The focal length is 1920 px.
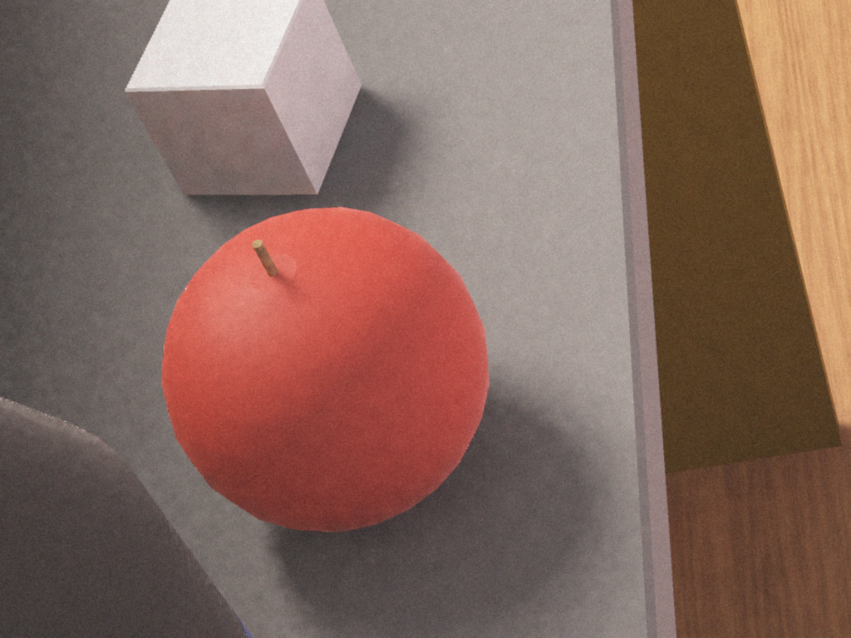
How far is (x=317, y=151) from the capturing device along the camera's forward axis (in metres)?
0.567

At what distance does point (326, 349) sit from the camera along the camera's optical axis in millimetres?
433

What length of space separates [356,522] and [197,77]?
15.5 cm

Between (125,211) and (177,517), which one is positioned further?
(125,211)

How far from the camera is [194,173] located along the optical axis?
57.5 cm

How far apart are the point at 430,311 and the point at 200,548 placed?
0.099 metres

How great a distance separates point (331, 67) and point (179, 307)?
13.7 centimetres

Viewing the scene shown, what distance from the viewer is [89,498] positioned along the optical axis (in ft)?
0.810

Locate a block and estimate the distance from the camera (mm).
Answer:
[245, 95], 540 mm

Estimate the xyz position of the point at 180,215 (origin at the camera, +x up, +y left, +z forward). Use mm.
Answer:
(31, 74, 581)

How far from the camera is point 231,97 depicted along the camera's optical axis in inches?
21.35

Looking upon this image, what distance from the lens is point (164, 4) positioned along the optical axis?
652 millimetres

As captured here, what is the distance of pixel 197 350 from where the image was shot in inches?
17.53

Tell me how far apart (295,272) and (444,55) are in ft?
0.552

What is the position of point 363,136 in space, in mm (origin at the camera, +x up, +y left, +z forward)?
(55, 19, 579)

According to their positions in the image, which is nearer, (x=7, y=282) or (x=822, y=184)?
(x=7, y=282)

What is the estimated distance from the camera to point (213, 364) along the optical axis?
44.1cm

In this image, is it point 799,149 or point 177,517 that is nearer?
point 177,517
